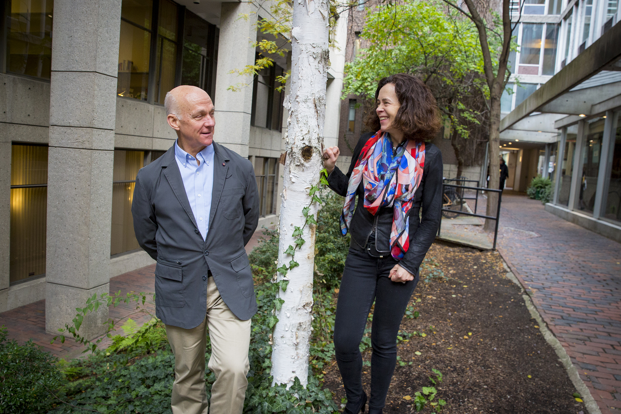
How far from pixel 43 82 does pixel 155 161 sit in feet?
15.8

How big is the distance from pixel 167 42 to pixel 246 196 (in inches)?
298

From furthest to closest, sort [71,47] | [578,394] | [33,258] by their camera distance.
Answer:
[33,258] → [71,47] → [578,394]

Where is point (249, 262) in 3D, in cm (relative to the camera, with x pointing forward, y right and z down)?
(670, -92, 85)

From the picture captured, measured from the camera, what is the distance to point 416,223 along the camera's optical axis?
2.56 meters

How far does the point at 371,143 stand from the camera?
105 inches

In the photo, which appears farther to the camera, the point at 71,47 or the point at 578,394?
the point at 71,47

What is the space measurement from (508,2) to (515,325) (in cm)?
766

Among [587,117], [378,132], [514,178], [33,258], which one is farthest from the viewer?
[514,178]

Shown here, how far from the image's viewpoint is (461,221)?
1319 cm

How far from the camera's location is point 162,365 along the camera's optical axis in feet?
11.2

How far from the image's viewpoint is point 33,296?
6.24 metres

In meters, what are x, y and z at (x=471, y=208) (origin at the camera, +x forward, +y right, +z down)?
(18.59, 6.98, 0.08)

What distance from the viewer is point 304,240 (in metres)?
2.66

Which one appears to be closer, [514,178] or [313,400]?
[313,400]

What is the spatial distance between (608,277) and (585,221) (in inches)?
269

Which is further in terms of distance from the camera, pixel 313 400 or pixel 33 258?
pixel 33 258

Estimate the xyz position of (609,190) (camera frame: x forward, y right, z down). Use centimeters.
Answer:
(1188, 836, -46)

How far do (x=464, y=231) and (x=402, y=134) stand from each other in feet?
29.3

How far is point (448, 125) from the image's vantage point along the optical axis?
67.4 feet

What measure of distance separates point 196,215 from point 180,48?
8.01m

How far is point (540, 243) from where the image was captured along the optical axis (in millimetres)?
10377

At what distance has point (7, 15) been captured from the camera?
5706mm
